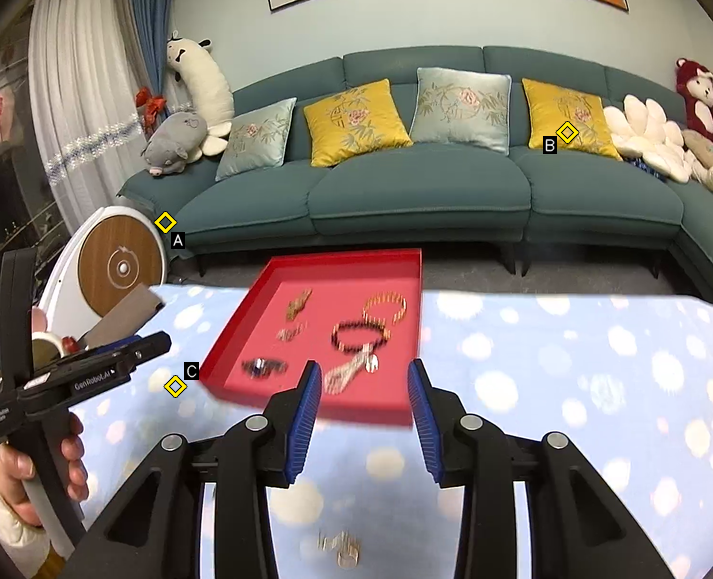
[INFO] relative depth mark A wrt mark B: 32 cm
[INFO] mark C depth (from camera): 34 cm
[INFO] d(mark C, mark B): 137 cm
